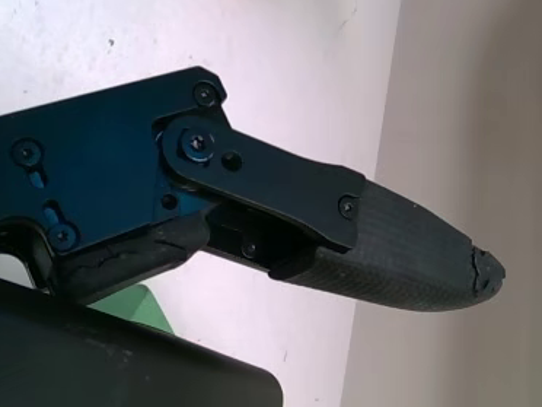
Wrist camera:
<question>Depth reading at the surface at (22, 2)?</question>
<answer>about 19.2 cm</answer>
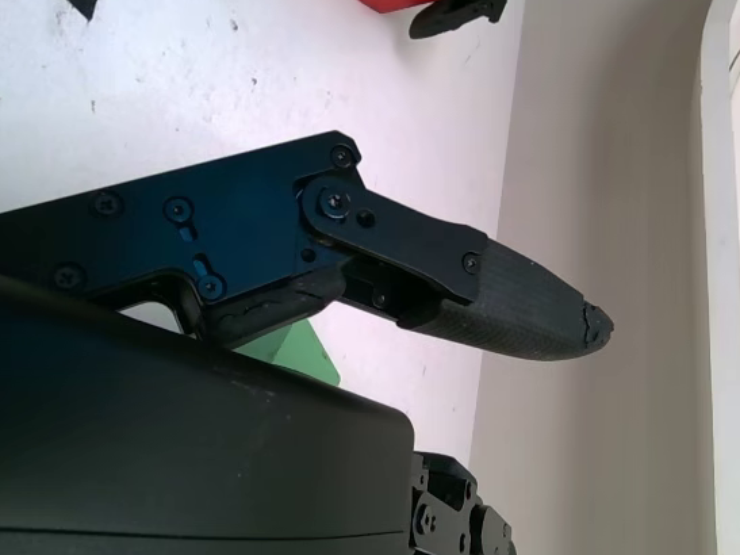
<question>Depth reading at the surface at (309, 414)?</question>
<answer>about 7.5 cm</answer>
